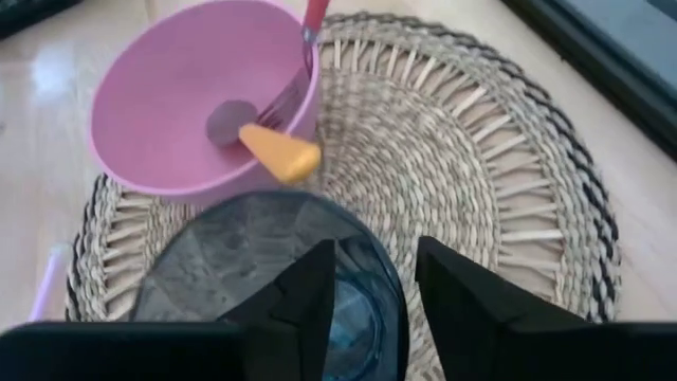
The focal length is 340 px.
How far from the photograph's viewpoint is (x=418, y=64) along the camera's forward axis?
27.4 cm

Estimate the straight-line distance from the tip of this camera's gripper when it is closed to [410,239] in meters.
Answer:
0.115

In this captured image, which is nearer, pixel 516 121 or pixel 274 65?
pixel 516 121

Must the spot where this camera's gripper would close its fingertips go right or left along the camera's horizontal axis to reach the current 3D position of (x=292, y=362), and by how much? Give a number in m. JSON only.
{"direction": "left", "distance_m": 0.018}

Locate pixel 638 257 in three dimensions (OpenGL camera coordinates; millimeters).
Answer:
(167, -36, -190)

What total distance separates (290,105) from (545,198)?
0.586 ft

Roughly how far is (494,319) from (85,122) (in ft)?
1.307

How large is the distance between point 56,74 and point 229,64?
0.811 ft

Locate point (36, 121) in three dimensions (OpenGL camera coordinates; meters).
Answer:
(-0.311, 0.073, -0.348)

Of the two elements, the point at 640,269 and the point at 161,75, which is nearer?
the point at 640,269

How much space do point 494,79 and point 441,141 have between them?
0.064m

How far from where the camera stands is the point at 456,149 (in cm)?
23.8

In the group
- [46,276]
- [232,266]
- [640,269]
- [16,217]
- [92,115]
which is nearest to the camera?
[232,266]

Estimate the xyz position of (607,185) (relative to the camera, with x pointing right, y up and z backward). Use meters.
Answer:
(0.164, 0.004, -0.208)

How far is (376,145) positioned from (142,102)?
0.169m

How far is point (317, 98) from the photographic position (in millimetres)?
199

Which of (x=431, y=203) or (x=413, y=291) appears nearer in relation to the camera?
(x=413, y=291)

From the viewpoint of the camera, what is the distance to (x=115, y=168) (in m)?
0.195

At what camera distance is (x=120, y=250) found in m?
0.259

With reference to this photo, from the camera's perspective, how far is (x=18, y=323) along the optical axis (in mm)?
257

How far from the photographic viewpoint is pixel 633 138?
0.218 meters

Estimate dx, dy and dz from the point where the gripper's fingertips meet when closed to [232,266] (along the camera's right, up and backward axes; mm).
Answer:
(-48, -7, -8)

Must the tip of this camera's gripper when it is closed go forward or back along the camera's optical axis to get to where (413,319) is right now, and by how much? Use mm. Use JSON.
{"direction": "forward", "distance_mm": 89}

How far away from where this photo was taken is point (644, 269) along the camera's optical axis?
0.616 ft

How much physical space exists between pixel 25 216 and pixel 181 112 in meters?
0.178

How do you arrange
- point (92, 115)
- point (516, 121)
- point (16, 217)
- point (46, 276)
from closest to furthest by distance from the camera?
point (92, 115)
point (516, 121)
point (46, 276)
point (16, 217)

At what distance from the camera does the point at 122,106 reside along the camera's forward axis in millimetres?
229
